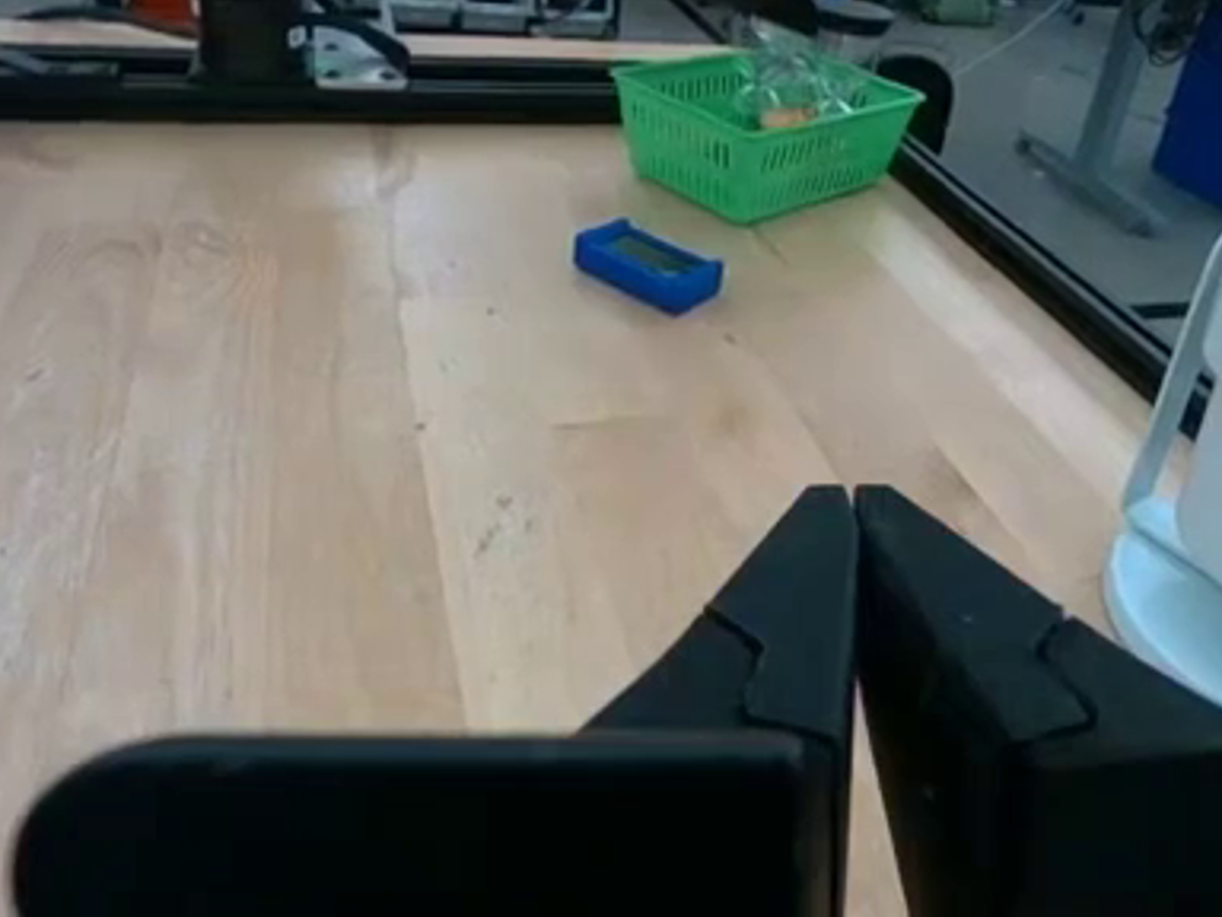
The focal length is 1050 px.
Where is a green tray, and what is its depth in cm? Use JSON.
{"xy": [752, 170], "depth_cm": 52.7}
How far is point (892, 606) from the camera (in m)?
0.082
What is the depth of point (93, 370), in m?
0.369
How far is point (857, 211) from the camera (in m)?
0.587
